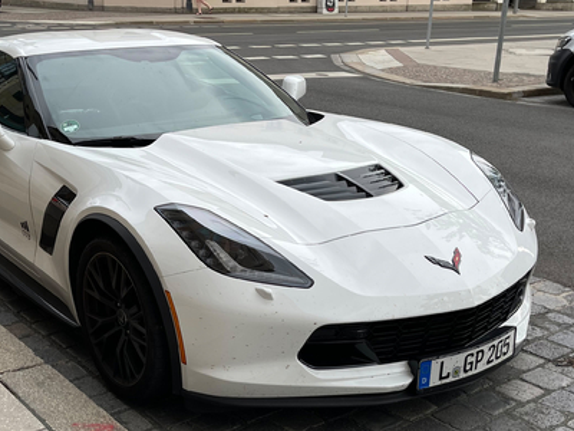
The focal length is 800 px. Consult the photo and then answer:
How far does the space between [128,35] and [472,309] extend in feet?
8.64

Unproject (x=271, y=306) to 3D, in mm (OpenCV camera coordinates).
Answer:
(-53, 312, 2737)

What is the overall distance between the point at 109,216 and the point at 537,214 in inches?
157

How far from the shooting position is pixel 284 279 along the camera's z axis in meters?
2.77

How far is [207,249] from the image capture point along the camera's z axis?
2.83 metres

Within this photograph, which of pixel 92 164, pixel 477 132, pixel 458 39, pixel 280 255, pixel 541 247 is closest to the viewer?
pixel 280 255

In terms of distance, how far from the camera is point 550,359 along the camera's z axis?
3818mm

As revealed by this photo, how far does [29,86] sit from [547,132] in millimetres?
6976

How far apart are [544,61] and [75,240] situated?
50.8 feet

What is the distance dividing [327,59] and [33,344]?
14236 millimetres

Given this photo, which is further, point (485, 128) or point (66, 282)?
point (485, 128)

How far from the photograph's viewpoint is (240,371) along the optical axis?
9.25ft

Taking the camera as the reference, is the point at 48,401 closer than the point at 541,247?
Yes

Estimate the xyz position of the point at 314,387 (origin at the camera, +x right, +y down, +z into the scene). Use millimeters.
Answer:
(96, 599, 2804)

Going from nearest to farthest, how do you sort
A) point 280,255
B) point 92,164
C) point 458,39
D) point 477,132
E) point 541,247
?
point 280,255, point 92,164, point 541,247, point 477,132, point 458,39

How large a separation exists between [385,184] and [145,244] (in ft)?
3.56

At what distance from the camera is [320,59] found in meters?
17.2

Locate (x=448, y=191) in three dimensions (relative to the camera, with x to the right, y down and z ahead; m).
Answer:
(0.70, -0.10, 3.53)

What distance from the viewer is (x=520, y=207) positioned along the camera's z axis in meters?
3.79

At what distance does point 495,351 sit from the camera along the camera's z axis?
10.3 ft

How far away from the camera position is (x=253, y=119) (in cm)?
410

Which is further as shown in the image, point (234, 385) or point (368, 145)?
point (368, 145)

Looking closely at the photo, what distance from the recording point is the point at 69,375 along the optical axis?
352 cm
